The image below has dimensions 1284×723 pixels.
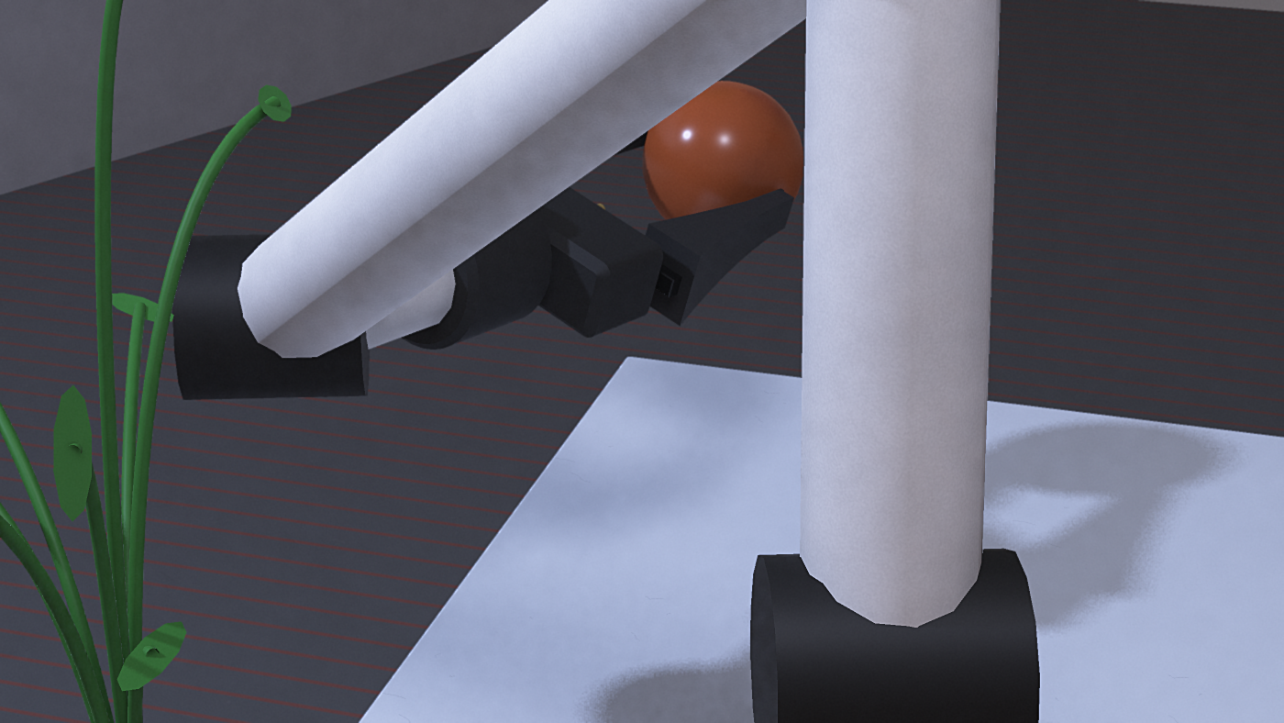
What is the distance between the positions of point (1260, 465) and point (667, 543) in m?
0.302

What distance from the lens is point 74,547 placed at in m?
2.499

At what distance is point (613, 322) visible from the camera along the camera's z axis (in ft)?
2.990

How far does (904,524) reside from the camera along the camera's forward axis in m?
0.564

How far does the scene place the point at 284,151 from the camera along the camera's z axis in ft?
12.174

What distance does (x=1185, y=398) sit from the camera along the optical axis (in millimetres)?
2870

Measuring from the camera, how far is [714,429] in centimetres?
116.2

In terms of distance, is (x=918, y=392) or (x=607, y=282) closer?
(x=918, y=392)

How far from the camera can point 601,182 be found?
11.774 feet

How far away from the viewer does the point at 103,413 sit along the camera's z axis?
1.971 ft

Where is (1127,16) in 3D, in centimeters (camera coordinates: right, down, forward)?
(94.1, -66.7, 448.5)

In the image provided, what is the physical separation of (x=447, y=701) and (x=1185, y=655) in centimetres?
30.8

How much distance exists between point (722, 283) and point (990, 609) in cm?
264.2

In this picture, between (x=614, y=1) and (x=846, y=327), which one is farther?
(x=614, y=1)

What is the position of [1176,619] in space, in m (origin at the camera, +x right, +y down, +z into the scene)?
(0.229, 0.111, 0.993)

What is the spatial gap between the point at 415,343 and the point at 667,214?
0.166 meters

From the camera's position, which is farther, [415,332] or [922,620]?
[415,332]
